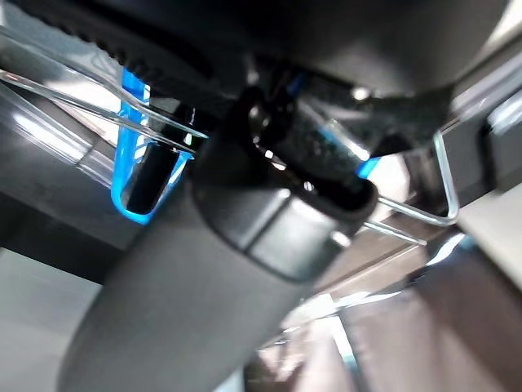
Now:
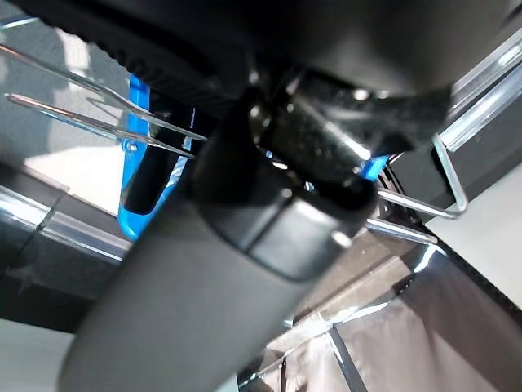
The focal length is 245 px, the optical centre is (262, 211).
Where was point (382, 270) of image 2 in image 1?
[399, 258]
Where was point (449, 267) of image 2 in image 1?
[468, 261]
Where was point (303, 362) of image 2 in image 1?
[303, 341]
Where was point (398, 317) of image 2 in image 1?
[406, 307]
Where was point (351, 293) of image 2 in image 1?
[365, 277]
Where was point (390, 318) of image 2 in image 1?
[398, 308]
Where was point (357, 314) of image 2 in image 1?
[367, 299]
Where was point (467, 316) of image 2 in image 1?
[480, 312]
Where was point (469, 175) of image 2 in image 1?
[508, 164]
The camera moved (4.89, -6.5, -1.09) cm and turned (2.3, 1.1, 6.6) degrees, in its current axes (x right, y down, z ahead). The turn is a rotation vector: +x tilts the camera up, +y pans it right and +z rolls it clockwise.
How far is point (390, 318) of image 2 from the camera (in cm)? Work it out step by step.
Same point in image 1: (398, 308)
Lens distortion: small
With the camera's turn undone = (398, 308) rotated by (-2.3, -1.1, -6.6) degrees = (405, 302)
Parallax in y = 302 - 318 = -16 px
Pixels from centre = 302 - 211 = 91 px
Depth = (focal length × move down - pixels from centre × move ahead) / parallax = (245 × (-6.5) - 91 × (-1.09)) / (-16) = (-1592.5 - (-99.19)) / (-16) = -1493.31 / (-16) = 93.3 cm
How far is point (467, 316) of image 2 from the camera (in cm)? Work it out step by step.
Same point in image 1: (480, 312)
Lens distortion: small
With the camera's turn undone = (480, 312) rotated by (-2.3, -1.1, -6.6) degrees = (486, 296)
Parallax in y = 296 - 316 = -20 px
Pixels from centre = 296 - 211 = 85 px
Depth = (focal length × move down - pixels from centre × move ahead) / parallax = (245 × (-6.5) - 85 × (-1.09)) / (-20) = (-1592.5 - (-92.65)) / (-20) = -1499.85 / (-20) = 75.0 cm
